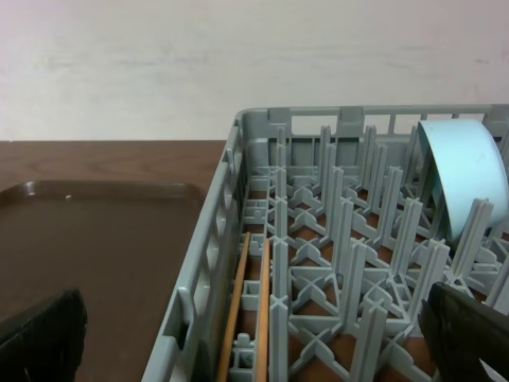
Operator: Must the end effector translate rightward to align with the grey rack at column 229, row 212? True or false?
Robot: false
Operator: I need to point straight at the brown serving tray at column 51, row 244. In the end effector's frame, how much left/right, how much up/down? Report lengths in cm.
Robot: left 22.3 cm, then down 14.5 cm
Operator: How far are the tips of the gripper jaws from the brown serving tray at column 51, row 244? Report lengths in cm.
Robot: approximately 36.6 cm
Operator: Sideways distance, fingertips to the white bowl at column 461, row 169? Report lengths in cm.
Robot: right 17.4 cm
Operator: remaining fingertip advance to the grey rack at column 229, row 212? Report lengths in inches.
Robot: approximately 8.1 in
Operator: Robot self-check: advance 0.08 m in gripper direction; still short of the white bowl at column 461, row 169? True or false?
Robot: true
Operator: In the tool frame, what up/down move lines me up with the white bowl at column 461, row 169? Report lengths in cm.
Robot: down 3.0 cm
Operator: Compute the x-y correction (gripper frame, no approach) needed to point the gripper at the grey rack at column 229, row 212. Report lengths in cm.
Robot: left 1.8 cm, then down 7.9 cm
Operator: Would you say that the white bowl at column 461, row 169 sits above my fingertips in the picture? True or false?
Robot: true
